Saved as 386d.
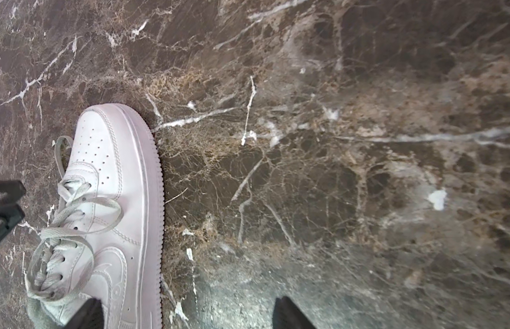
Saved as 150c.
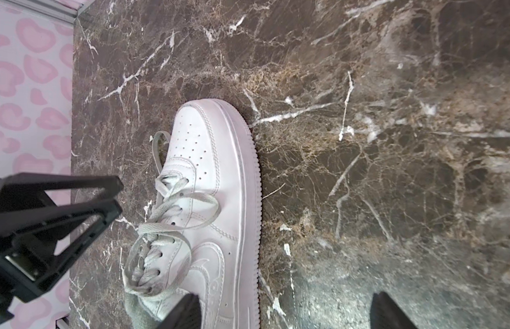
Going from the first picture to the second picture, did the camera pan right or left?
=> Left
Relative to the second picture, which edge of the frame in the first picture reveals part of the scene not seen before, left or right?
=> Right
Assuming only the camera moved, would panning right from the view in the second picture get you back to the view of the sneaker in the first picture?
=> Yes
